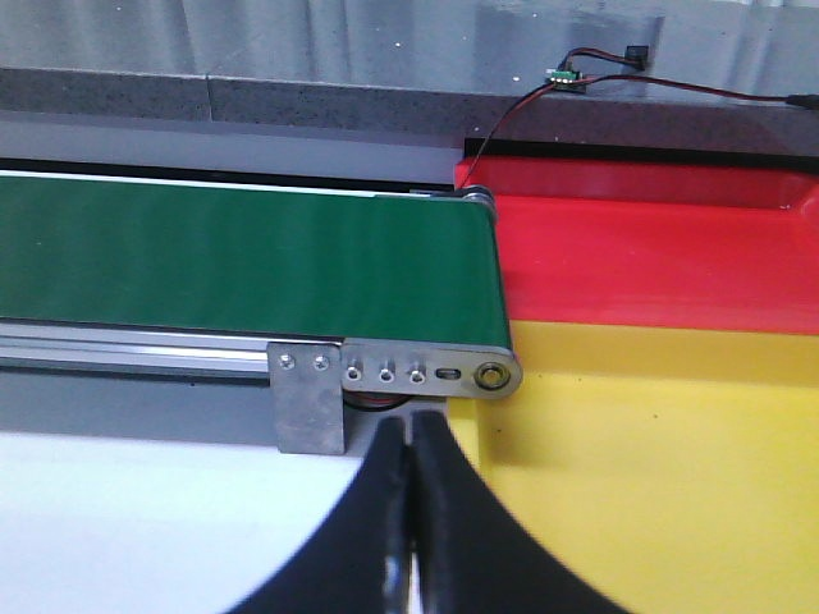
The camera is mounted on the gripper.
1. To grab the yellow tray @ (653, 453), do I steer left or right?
right
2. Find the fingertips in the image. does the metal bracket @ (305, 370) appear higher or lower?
higher
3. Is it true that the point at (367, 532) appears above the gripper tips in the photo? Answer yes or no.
no
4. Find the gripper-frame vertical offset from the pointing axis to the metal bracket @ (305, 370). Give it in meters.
0.065m down
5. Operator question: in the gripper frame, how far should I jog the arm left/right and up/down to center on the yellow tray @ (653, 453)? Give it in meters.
0.123m right and 0.116m down
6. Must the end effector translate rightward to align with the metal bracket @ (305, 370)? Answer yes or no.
no
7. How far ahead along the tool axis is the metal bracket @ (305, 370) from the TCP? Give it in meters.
about 0.162m
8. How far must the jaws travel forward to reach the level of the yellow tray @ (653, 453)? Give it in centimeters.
about 17.0cm
